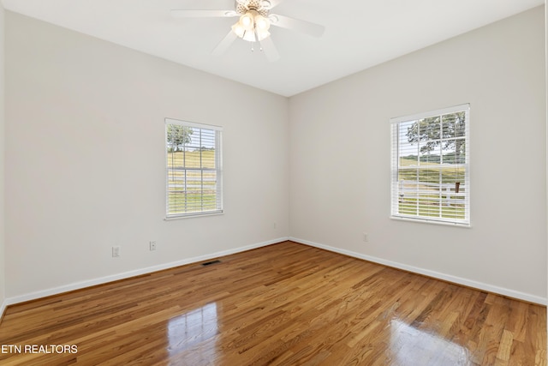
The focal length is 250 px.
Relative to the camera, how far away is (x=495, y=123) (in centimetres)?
278

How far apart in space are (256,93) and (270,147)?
1.03 meters

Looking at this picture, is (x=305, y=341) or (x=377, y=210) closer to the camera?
(x=305, y=341)

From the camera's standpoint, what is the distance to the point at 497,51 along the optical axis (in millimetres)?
2752

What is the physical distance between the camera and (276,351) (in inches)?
74.2

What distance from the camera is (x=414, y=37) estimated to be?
3.05 m

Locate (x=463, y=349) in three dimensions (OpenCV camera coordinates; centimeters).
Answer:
(142, 125, 190)

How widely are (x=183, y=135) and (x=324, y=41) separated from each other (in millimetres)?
2333

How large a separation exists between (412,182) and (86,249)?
13.9ft

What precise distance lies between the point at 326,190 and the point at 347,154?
75cm

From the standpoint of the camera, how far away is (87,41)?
298 centimetres

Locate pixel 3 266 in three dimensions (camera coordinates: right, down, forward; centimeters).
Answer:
(-268, 82, 251)

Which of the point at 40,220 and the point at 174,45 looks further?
the point at 174,45

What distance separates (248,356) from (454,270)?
8.86ft

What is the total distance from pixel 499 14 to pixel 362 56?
1.42 metres

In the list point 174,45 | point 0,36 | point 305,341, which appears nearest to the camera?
point 305,341

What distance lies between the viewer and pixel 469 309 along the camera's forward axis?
2.48 metres

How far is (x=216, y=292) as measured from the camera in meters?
2.87

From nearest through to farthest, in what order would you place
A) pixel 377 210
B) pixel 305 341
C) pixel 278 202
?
pixel 305 341 < pixel 377 210 < pixel 278 202

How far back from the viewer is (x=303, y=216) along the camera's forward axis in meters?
5.00

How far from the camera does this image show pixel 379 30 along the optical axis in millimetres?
2900

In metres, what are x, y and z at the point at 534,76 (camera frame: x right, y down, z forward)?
(2.62, -1.07, 2.54)
